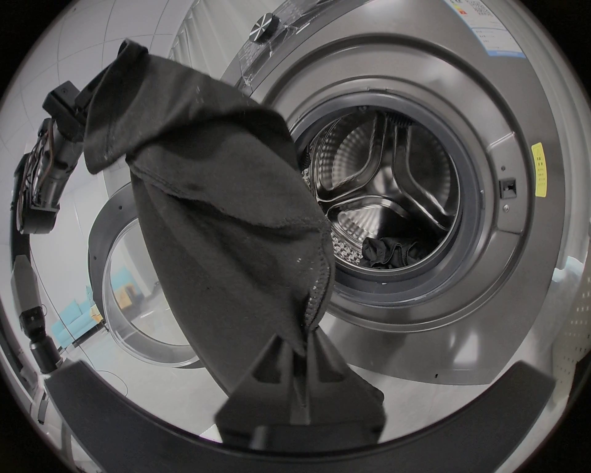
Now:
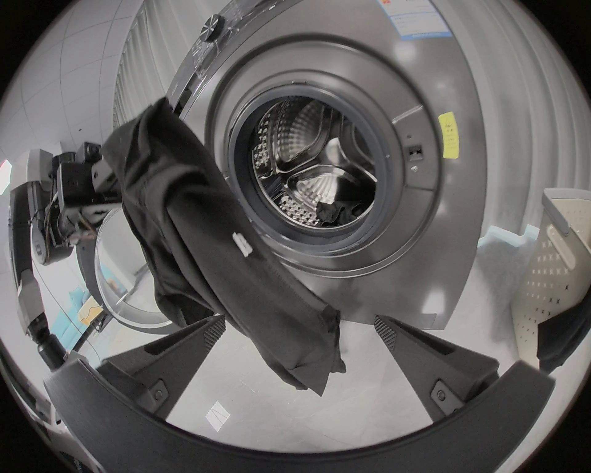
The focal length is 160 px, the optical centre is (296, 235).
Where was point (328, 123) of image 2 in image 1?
[379, 149]
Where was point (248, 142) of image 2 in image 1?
[298, 163]
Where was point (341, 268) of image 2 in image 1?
[394, 320]
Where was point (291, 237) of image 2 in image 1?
[338, 280]
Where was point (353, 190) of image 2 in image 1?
[401, 223]
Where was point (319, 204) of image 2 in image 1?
[366, 240]
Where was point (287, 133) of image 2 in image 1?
[331, 159]
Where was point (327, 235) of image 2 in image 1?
[381, 280]
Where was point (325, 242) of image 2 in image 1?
[382, 290]
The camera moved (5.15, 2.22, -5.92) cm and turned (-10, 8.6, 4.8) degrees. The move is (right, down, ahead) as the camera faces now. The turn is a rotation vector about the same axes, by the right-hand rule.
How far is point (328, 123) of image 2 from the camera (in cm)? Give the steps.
Match in image 1: (379, 149)
Lens distortion: too large to triangulate
Depth ≈ 41.6 cm
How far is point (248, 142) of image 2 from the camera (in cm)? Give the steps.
Match in image 1: (298, 163)
Lens distortion: too large to triangulate
Depth ≈ 31.3 cm
